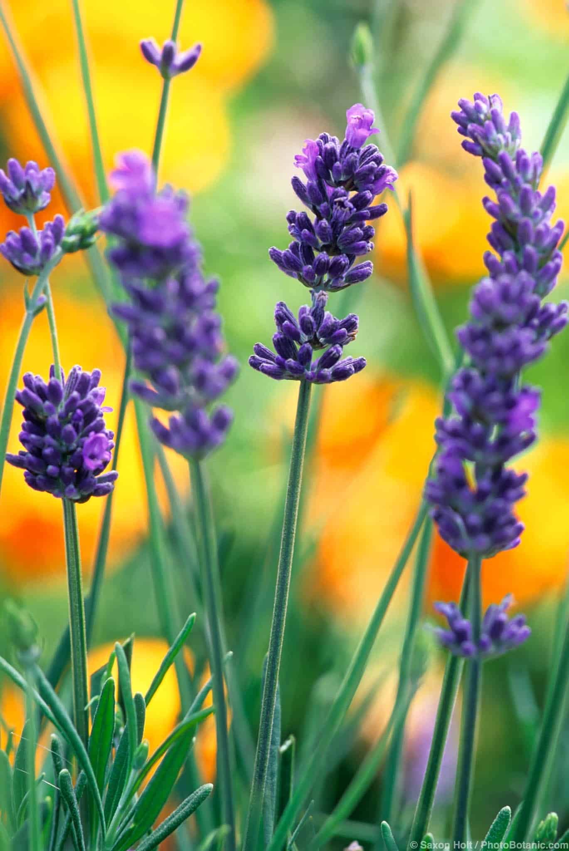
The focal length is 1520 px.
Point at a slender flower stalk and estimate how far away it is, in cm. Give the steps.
Position in the image: (406, 673)
Edges: (386, 819), (429, 520)
Apparent span = sqrt((429 - 386)^2 + (819 - 520)^2) = 302 px
Physical span: about 5.5 cm
Depth = focal length * physical span / apparent span = 1520 * 5.5 / 302 = 27.7 cm
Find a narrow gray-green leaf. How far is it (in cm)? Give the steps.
Position in the image: (70, 736)
Edges: (36, 665), (104, 830)
Apparent span = sqrt((104 - 36)^2 + (830 - 665)^2) = 178 px
Physical span: about 2.5 cm
Depth = focal length * physical span / apparent span = 1520 * 2.5 / 178 = 21.3 cm
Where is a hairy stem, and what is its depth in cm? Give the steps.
Position in the image: (468, 713)
Edges: (457, 846), (478, 557)
Apparent span = sqrt((478 - 457)^2 + (846 - 557)^2) = 290 px
Physical span: about 3.8 cm
Depth = focal length * physical span / apparent span = 1520 * 3.8 / 290 = 19.9 cm
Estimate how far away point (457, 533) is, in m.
0.194
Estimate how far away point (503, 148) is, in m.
0.215
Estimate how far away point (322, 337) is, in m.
0.224
